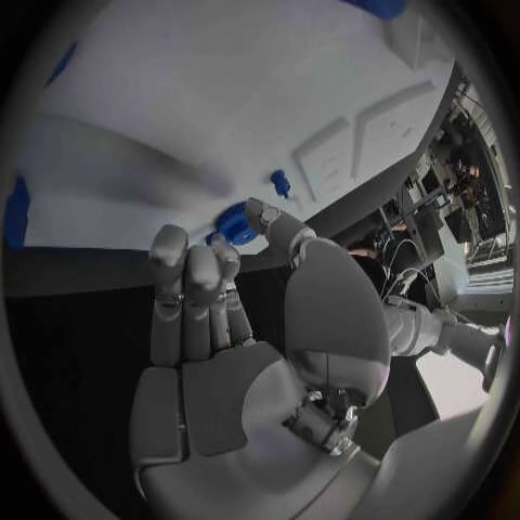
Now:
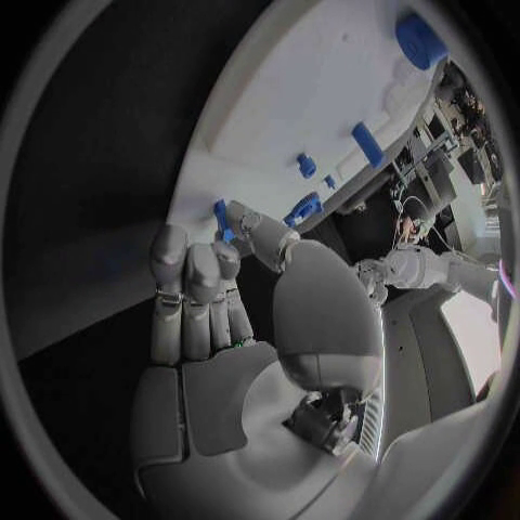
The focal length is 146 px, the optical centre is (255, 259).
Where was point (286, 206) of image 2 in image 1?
[195, 213]
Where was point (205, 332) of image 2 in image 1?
moved
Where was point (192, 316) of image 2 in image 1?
moved
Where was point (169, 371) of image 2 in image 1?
on the gripper
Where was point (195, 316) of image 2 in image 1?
moved
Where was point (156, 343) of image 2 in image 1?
on the gripper
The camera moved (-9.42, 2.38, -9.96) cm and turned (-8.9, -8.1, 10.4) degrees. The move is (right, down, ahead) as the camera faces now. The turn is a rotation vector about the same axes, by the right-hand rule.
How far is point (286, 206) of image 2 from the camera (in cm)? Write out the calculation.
Same point in image 1: (195, 213)
Lens distortion: too large to triangulate
Depth by eye ≈ 22.6 cm
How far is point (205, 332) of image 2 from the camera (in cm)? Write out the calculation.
Same point in image 1: it moved, so can't triangulate
Depth by eye ≈ 8.7 cm
